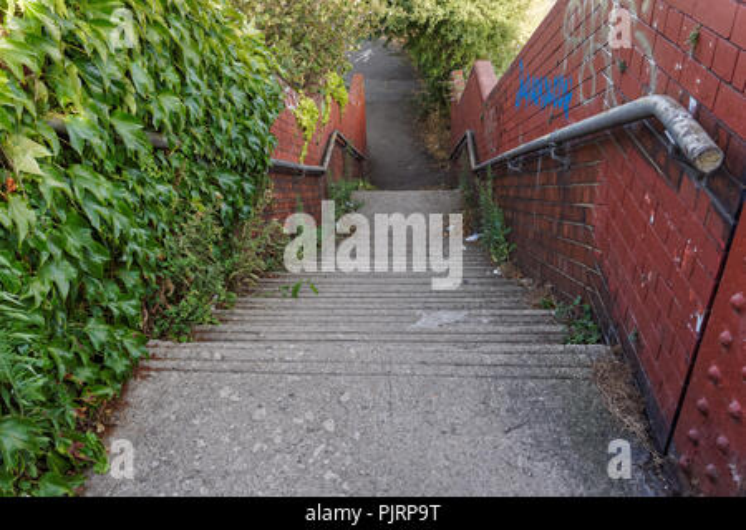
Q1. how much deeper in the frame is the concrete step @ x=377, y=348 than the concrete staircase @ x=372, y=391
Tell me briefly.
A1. Close to 0.32 m.

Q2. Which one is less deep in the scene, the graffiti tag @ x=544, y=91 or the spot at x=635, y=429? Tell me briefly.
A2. Closer: the spot at x=635, y=429

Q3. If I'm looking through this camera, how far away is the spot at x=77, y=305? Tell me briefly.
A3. Depth: 1.88 m.

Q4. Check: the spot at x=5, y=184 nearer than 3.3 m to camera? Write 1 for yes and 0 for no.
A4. 1

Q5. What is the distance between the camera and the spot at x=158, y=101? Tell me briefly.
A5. About 2.25 m from the camera.

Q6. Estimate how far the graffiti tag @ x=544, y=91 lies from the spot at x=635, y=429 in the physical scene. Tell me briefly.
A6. 2.41 m or so.

